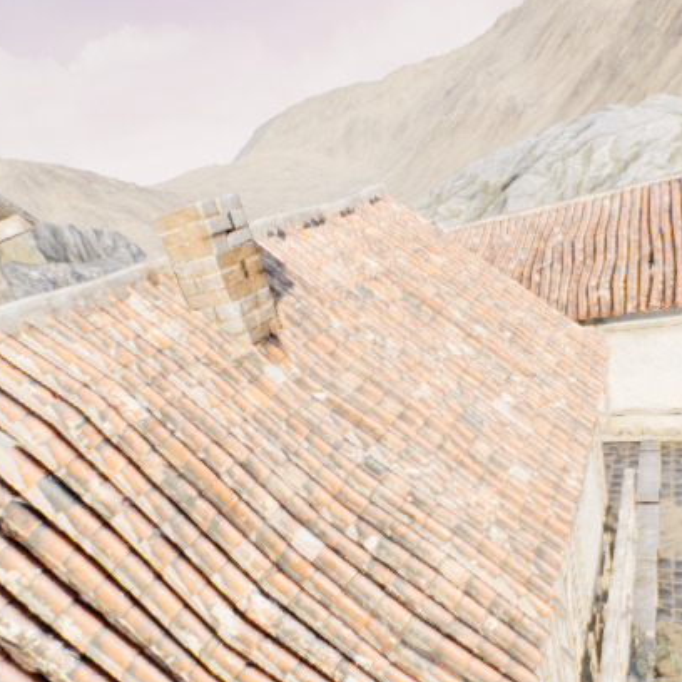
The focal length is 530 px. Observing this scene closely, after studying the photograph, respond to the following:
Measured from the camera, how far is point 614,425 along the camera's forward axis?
1069cm

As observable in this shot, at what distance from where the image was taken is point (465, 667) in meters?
3.09

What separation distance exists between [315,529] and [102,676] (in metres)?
1.51

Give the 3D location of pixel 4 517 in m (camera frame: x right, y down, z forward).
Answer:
(-1.79, 0.95, 2.78)

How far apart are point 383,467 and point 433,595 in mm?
1029

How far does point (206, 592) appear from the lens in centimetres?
281

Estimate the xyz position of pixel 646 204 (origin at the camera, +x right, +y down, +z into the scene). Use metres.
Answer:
(6.21, -2.68, 11.20)

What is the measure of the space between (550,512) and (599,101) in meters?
63.1

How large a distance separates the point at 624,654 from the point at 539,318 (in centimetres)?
441

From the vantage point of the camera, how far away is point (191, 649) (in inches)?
103

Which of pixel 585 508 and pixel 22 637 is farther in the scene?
pixel 585 508

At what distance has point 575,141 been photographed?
2363 centimetres

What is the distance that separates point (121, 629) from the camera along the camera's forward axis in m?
2.56

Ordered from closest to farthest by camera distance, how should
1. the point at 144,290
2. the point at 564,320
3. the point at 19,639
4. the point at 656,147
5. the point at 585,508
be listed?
1. the point at 19,639
2. the point at 144,290
3. the point at 585,508
4. the point at 564,320
5. the point at 656,147

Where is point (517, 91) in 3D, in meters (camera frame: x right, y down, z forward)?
(26.47, -36.56, 85.00)

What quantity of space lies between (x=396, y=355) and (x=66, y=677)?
12.8 ft

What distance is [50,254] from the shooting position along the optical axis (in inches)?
1793

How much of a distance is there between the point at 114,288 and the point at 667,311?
922 cm

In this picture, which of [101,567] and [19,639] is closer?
[19,639]

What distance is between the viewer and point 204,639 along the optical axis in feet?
8.62

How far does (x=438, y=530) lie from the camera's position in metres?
3.85

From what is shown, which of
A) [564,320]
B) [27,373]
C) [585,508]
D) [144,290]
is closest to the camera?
[27,373]

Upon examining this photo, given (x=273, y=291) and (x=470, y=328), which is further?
(x=470, y=328)
